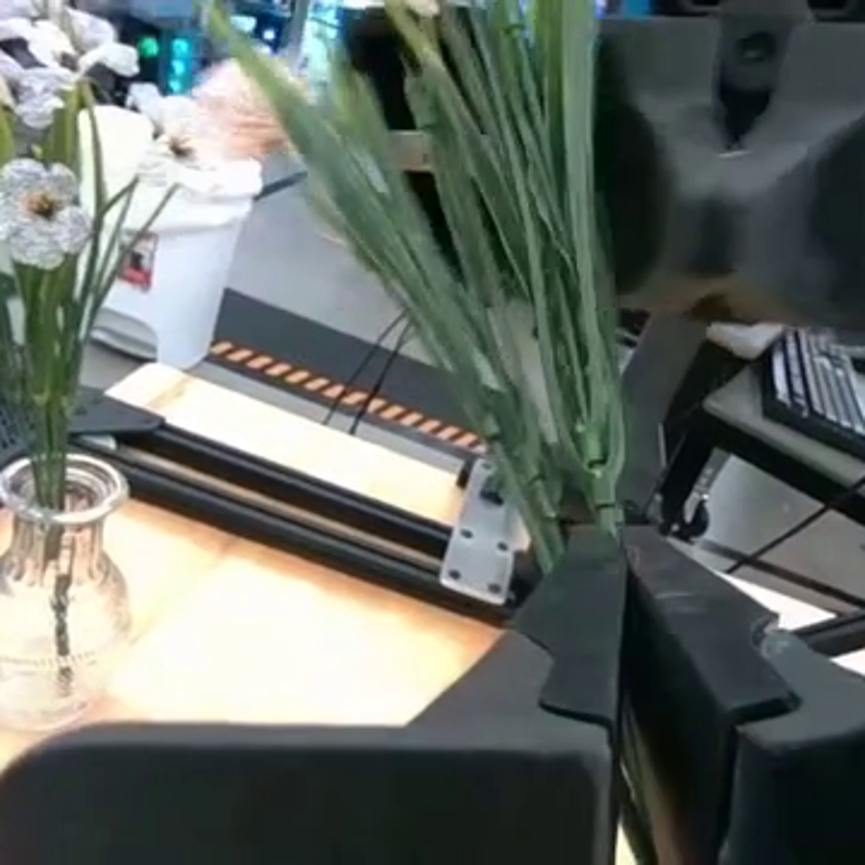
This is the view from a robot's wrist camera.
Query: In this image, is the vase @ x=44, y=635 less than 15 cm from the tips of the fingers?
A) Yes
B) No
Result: B
